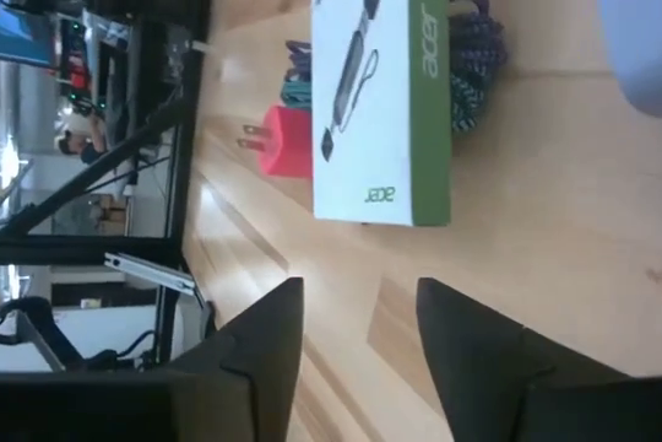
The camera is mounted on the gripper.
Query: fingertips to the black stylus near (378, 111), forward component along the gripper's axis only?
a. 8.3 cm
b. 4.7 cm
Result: b.
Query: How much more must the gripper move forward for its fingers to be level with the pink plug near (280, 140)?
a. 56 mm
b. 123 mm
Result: b.
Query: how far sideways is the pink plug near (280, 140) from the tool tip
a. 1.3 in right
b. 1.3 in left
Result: b.
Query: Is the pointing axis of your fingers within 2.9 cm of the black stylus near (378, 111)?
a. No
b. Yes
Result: a.
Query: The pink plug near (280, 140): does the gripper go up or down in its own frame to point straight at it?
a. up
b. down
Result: a.
